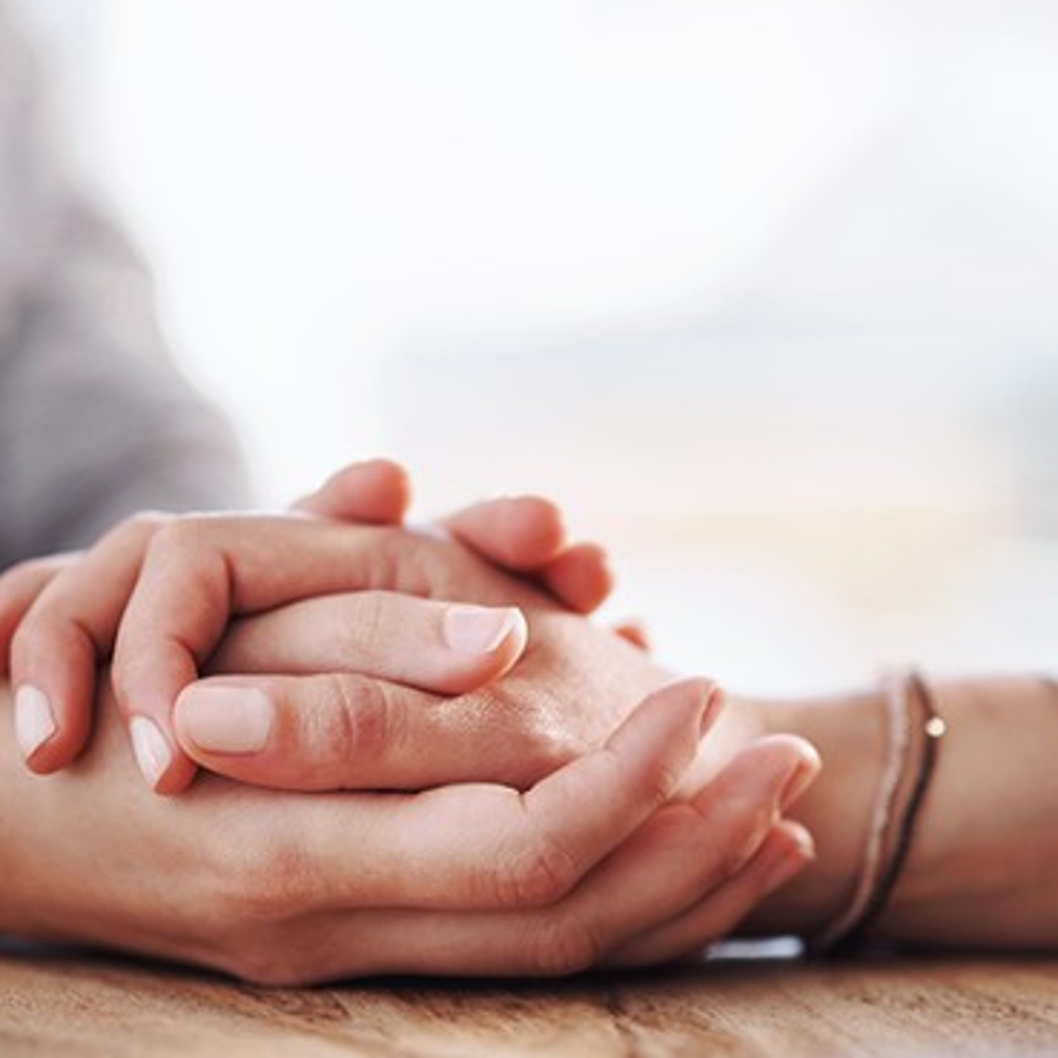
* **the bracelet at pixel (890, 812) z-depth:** 55.5 cm
